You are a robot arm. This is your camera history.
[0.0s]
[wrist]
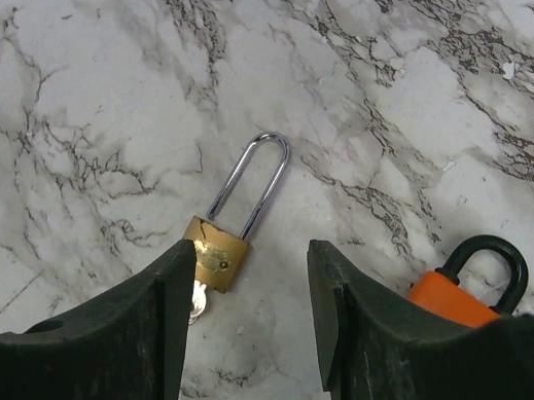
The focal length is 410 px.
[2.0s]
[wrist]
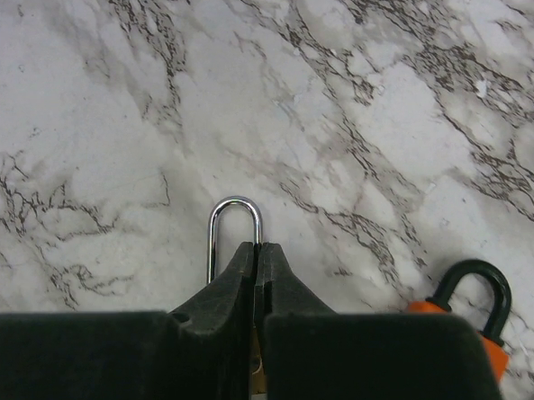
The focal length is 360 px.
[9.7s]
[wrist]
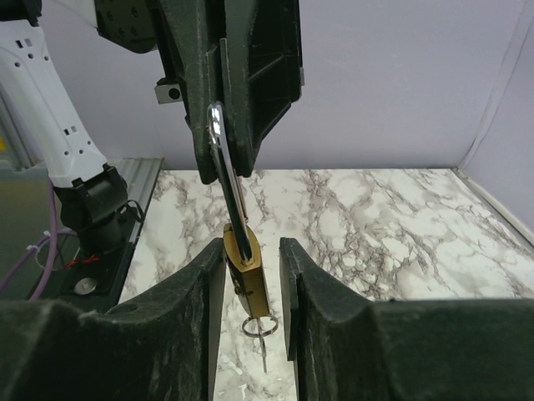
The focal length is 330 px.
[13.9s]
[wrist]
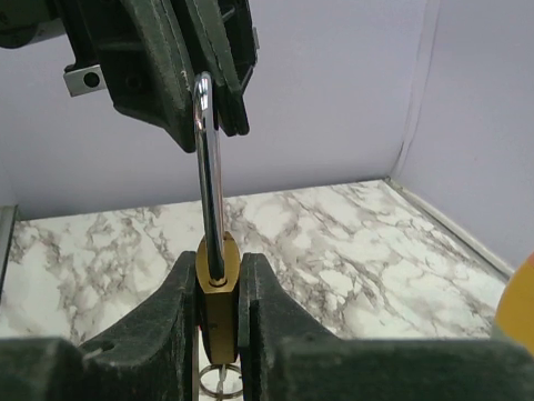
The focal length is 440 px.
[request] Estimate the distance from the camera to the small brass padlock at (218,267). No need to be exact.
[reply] around 12cm
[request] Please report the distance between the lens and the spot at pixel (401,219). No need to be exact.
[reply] around 81cm
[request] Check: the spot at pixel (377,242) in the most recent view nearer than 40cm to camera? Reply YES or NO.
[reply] NO
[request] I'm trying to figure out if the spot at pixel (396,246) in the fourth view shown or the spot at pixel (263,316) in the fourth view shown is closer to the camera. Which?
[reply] the spot at pixel (263,316) in the fourth view shown
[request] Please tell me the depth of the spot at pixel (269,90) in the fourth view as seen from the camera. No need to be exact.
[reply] around 78cm
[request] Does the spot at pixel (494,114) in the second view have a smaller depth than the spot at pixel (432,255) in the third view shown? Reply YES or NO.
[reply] YES
